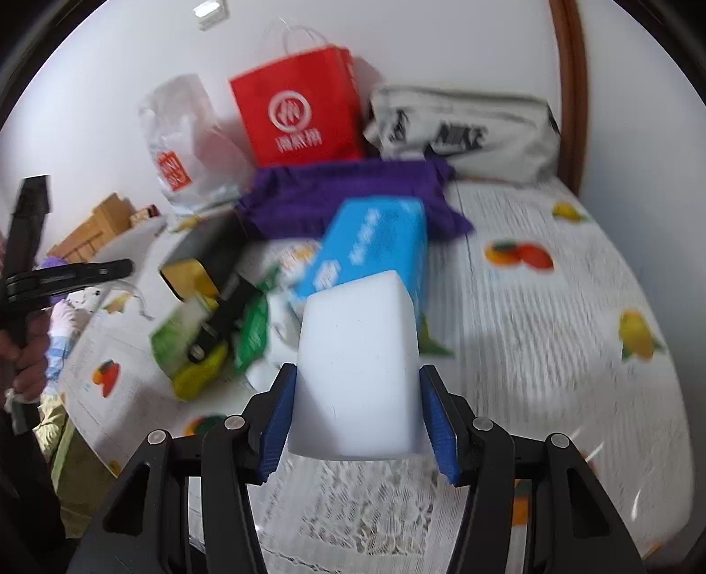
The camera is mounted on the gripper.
Query: Give me the range from the camera to the spot at (508, 256).
Result: Approximately 26.6 centimetres
Query: How far away from the viewer does the spot at (135, 386) sit?
Result: Approximately 22.6 centimetres
Query: From the camera, how far is the spot at (487, 131)?
Result: Approximately 36.4 centimetres
Query: What is the depth value of the spot at (401, 414)?
Result: Approximately 8.9 centimetres
Query: I want to know how far the spot at (286, 329) is from the camera.
Result: Approximately 18.4 centimetres
